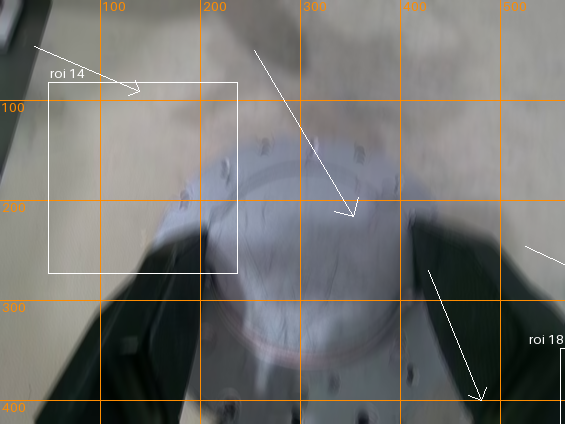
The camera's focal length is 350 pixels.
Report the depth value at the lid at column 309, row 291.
I'd say 9.4 cm.
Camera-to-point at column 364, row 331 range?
It's 9.0 cm away.
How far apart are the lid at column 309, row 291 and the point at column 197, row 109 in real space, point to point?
My estimate is 11.4 cm.
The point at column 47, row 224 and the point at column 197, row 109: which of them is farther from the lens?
Farther: the point at column 197, row 109
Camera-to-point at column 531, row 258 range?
I'd say 14.4 cm.
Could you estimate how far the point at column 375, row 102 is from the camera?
18.0 cm from the camera.
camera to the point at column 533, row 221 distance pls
Estimated at 15.2 cm.
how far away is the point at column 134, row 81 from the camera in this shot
Somewhere near 17.5 cm.
